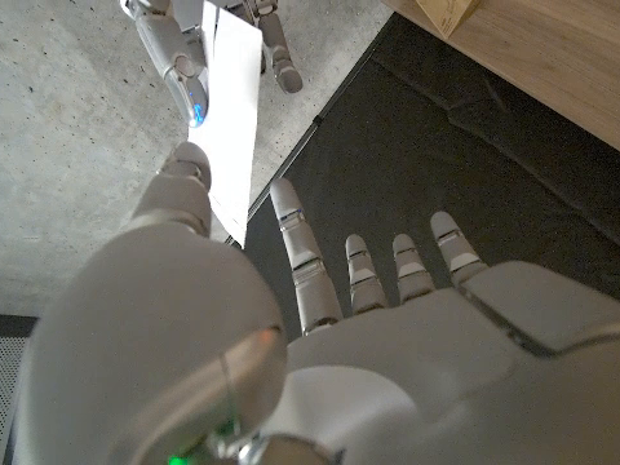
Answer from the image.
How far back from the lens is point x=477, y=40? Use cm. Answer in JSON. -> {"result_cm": 49.9}
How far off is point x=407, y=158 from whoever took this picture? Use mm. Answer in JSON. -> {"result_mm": 620}
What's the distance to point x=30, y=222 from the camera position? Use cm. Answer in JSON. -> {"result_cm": 90.0}
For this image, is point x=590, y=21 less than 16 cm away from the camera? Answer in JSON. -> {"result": false}
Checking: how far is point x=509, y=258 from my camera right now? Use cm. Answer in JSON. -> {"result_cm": 43.0}
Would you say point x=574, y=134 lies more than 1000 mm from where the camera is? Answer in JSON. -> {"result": false}
